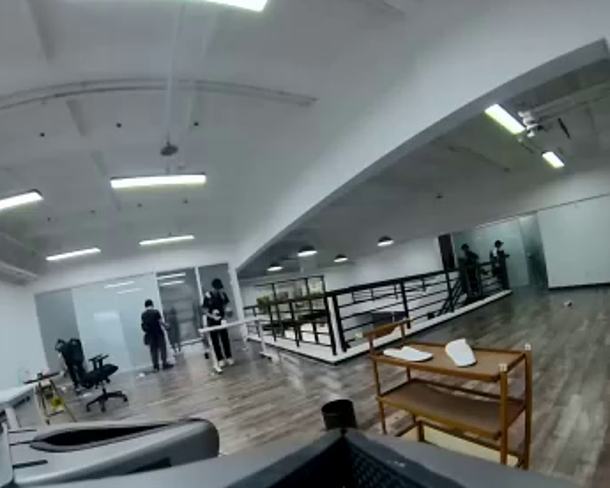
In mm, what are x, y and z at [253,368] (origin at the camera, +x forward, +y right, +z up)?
(3960, -865, -1945)

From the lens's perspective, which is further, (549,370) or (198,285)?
(198,285)

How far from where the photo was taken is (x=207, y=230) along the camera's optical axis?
6822 millimetres

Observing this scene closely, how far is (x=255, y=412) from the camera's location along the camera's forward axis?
2242 millimetres

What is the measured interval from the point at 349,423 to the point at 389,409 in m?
0.503

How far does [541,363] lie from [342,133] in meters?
3.111

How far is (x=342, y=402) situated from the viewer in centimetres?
164.1

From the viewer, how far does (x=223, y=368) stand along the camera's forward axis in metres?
4.336

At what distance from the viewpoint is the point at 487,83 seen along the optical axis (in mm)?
1469

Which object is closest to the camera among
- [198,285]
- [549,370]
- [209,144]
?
[549,370]

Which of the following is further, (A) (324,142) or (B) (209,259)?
(B) (209,259)

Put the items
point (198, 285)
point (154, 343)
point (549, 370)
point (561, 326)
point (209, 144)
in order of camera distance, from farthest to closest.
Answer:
point (198, 285) > point (154, 343) > point (209, 144) > point (561, 326) > point (549, 370)

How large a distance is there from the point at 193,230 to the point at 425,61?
20.237ft

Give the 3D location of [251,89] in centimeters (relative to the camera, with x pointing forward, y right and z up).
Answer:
(289.8, -60.8, 171.7)

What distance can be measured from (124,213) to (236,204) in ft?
8.692

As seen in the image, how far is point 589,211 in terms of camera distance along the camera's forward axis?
3.743 meters

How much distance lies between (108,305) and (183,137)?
178.21 inches

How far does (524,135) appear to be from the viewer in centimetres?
320.0

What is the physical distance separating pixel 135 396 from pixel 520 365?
5.128 meters

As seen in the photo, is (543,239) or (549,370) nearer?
(549,370)

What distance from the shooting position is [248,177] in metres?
5.522

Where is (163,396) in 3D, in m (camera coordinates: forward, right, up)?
(3.215, -2.071, -2.031)

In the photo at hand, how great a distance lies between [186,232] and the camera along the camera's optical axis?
6.656 meters
